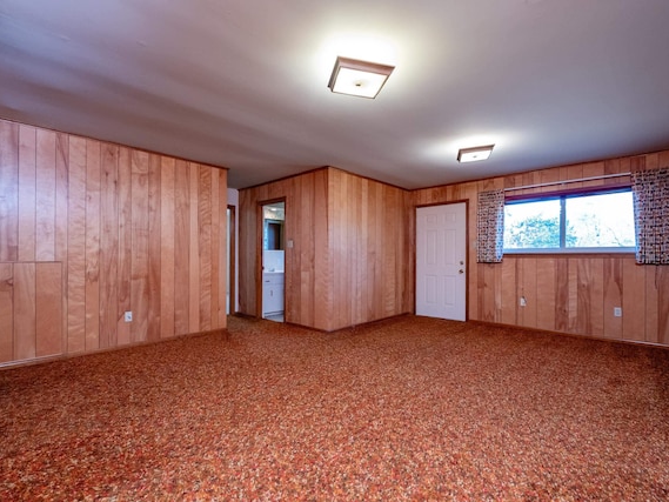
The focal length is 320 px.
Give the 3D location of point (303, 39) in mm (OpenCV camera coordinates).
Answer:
(-180, -1248, 1870)

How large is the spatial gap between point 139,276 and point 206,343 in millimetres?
1136

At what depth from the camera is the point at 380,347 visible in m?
3.81

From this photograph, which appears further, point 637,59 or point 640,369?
point 640,369

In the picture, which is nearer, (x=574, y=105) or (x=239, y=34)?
(x=239, y=34)

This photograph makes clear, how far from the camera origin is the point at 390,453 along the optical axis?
1.75 metres

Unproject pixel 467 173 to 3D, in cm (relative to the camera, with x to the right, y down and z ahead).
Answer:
(205, -120, 489)

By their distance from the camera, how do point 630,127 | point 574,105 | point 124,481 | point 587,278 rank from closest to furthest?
point 124,481 → point 574,105 → point 630,127 → point 587,278

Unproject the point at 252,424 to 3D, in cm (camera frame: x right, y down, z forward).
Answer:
(-53, 112, 204)

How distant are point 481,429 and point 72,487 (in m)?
2.21

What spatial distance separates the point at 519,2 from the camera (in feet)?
5.25

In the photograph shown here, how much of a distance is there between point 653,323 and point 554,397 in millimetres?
2595

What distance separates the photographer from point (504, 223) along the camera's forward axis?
504 cm

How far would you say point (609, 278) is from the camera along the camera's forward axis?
13.5 feet

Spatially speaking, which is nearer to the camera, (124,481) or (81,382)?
(124,481)

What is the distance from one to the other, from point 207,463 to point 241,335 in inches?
109

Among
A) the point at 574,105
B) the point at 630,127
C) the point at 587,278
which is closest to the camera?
the point at 574,105

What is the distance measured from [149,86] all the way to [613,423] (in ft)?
13.1

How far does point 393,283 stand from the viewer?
5729 millimetres

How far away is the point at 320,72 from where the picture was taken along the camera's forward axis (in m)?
2.20

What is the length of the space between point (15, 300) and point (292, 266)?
3.13 m

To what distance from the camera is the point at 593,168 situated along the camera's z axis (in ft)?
13.9

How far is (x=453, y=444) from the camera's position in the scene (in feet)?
6.02
